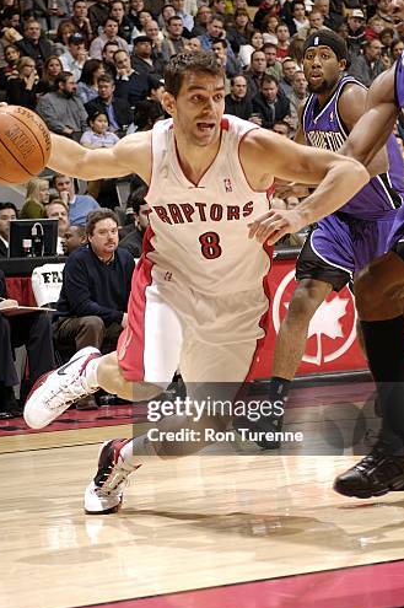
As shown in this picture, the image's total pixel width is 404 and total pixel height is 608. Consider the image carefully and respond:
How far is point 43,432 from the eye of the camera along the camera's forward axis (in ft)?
22.4

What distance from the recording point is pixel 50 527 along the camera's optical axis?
4.25 metres

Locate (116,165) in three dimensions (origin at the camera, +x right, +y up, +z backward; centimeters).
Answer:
(-32, 52, -439)

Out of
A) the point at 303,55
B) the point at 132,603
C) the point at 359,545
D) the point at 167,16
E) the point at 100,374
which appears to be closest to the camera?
the point at 132,603

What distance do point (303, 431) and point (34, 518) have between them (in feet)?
7.60

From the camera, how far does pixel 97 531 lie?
4.17 metres

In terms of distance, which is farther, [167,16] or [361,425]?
[167,16]

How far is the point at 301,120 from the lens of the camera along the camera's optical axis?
20.6 feet

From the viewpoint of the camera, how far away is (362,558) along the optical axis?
3586mm

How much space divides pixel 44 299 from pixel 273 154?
14.0ft

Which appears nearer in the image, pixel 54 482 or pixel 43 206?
pixel 54 482

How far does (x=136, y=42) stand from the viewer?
12703 millimetres

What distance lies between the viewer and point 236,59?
13698 mm

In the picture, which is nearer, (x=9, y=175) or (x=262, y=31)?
(x=9, y=175)

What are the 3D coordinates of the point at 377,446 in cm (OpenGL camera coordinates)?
(67, -54, -447)

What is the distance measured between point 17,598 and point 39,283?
5049 millimetres

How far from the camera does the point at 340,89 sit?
5994mm

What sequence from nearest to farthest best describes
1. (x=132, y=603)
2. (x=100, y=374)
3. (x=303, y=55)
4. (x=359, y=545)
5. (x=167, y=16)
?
(x=132, y=603)
(x=359, y=545)
(x=100, y=374)
(x=303, y=55)
(x=167, y=16)

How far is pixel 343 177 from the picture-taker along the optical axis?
3.92m

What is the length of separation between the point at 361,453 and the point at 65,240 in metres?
3.84

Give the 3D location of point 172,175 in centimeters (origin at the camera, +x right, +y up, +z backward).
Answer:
(-11, 47, -431)

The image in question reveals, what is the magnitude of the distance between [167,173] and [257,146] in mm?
356

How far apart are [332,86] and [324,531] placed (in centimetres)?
277
